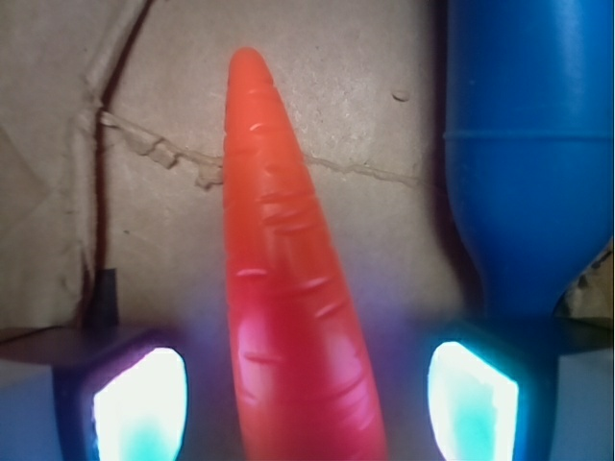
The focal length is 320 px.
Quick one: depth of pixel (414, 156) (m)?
Approx. 0.075 m
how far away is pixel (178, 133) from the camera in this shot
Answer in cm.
Approx. 7.2 cm
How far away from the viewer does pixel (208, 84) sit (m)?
Approx. 0.071 m
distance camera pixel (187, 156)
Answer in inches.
Approx. 2.8 in
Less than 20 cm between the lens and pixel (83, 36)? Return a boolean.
True
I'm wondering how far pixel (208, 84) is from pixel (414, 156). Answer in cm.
Approx. 5.1 cm
